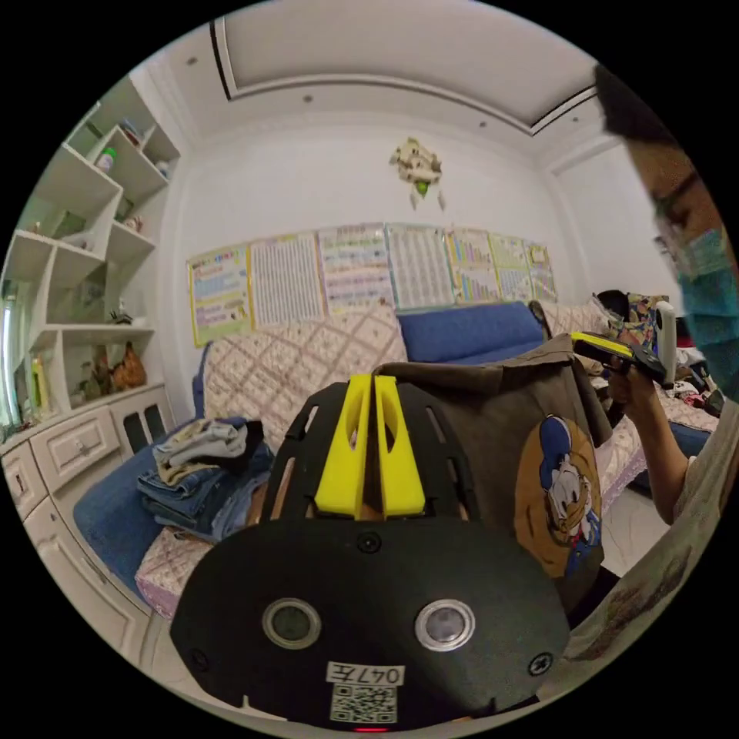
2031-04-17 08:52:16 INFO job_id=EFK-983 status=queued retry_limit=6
1. What's the z-distance of pixel 261,322 from the camera, in centimeters?
Roughly 215cm from the viewpoint.
2. What's the distance from my viewpoint to pixel 304,297, in centimeters?
221cm from the camera.
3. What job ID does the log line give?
The job ID is EFK-983.
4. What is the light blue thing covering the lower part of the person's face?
It is a face mask.
5. Is the quilted cover located at 299,362 more than 90cm from where the picture was taken? True or false?
true
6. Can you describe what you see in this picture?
I see a living room where a person in a face mask uses hand-held grippers to hold up a dark garment with a cartoon duck on it, in front of a sofa with a stack of folded clothes and a wall of posters.
